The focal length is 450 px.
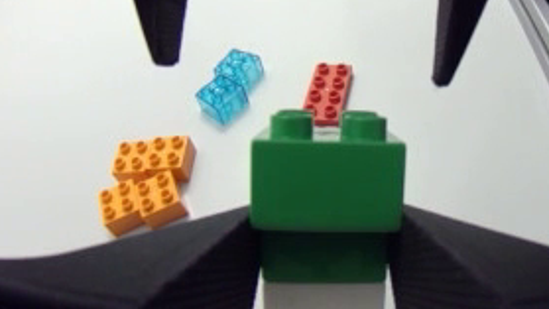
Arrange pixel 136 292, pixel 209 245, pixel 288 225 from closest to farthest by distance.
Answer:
pixel 136 292
pixel 209 245
pixel 288 225

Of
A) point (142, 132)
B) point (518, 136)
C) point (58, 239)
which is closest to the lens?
point (518, 136)

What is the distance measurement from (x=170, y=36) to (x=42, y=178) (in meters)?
0.341

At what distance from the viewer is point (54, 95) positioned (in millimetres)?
460

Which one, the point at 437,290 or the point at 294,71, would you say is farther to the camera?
the point at 294,71

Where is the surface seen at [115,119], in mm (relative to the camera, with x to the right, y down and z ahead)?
(-154, -31, 412)

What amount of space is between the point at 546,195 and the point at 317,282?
0.779 ft

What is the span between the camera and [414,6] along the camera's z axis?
41.8cm

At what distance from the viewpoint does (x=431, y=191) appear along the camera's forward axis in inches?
11.50

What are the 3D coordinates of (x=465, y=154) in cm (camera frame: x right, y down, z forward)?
(13.8, 0.2, 30.4)

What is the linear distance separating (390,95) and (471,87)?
2.69 inches

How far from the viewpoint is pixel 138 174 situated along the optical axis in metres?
0.338

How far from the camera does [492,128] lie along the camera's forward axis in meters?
0.309

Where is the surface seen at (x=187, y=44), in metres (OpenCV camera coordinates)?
(-0.094, -0.115, 0.459)

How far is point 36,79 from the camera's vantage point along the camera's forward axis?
19.34 inches

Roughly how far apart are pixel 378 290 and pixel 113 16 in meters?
0.534

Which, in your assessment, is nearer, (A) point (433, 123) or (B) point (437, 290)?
(B) point (437, 290)

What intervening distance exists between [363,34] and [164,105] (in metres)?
0.199

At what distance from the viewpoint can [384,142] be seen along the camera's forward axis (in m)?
0.093

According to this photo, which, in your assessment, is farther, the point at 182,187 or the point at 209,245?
the point at 182,187

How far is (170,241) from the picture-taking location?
2.94 inches

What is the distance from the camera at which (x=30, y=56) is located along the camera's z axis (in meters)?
0.529

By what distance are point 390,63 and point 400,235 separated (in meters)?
0.307
